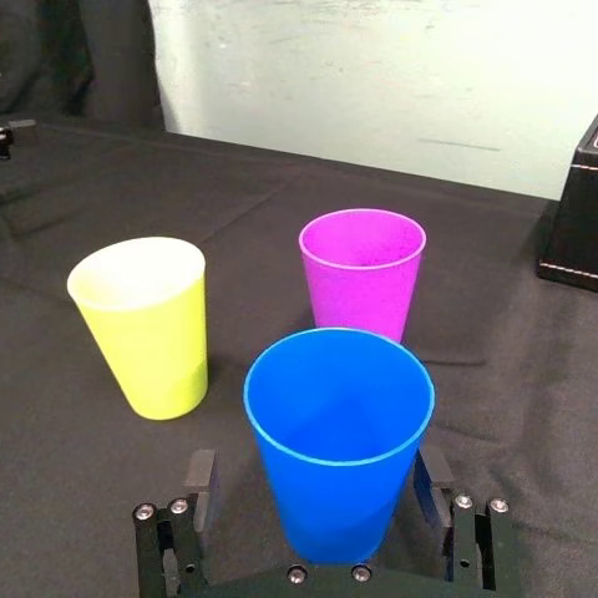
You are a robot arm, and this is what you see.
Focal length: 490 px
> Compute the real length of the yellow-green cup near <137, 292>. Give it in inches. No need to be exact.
About 4 in, I think.
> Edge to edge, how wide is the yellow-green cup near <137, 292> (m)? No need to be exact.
Around 0.06 m, I'd say.
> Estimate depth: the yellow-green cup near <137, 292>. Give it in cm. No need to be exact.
Depth: 27 cm.
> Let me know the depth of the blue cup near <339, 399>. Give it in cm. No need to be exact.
About 21 cm.
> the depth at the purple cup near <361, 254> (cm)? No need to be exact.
Maybe 29 cm.
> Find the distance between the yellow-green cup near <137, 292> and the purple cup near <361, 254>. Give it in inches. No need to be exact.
My estimate is 5 in.
